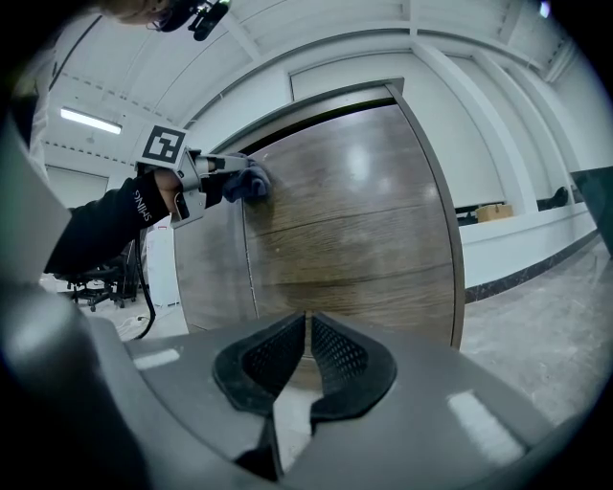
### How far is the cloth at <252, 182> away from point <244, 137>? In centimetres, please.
18.9 cm

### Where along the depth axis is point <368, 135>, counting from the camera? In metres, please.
0.210 m

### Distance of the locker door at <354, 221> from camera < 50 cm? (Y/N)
Y

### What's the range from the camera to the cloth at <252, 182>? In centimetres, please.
24.1 cm

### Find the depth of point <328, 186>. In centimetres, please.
23.3 cm

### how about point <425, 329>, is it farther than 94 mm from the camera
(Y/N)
Y

